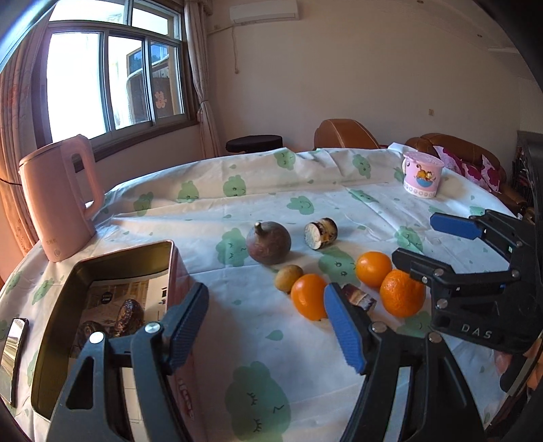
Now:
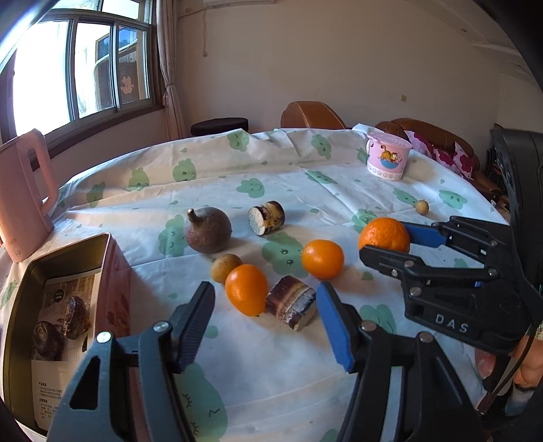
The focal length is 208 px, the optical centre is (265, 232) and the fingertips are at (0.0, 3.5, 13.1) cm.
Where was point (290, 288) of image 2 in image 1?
[352, 294]
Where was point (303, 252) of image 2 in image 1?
[356, 263]
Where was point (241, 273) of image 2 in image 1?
[306, 282]
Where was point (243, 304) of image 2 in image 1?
[306, 310]
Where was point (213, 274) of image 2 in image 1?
[278, 283]
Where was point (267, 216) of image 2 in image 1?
[323, 231]
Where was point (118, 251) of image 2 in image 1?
[180, 258]
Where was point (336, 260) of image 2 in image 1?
[387, 270]
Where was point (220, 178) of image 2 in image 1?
[270, 195]
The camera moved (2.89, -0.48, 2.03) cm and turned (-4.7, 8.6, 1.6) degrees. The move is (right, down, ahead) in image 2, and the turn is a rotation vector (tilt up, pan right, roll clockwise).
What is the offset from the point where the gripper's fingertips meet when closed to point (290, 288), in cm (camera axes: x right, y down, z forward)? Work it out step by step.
Same point in image 1: (352, 294)
Lens distortion: too large to triangulate
Estimated depth ≈ 14.1 cm
Right of the camera = (x - centre x) × depth / focal length = (290 - 265) × 14.1 / 208 = 1.7 cm
Down from the camera = (y - centre y) × depth / focal length = (288 - 232) × 14.1 / 208 = 3.8 cm
From the fingertips = (right, down, depth) - fingertips = (1.7, 3.8, 14.1) - (0.0, 3.5, 13.1) = (1.7, 0.3, 1.0) cm
Between the fingers? maybe
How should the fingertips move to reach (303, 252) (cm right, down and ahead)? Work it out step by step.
Same point in image 1: (356, 263)
Lens distortion: too large to triangulate
Estimated depth ≈ 18.4 cm
Right of the camera = (x - centre x) × depth / focal length = (303 - 265) × 18.4 / 208 = 3.4 cm
Down from the camera = (y - centre y) × depth / focal length = (252 - 232) × 18.4 / 208 = 1.8 cm
From the fingertips = (right, down, depth) - fingertips = (3.4, 1.8, 18.4) - (0.0, 3.5, 13.1) = (3.4, -1.7, 5.3) cm
Between the fingers? no
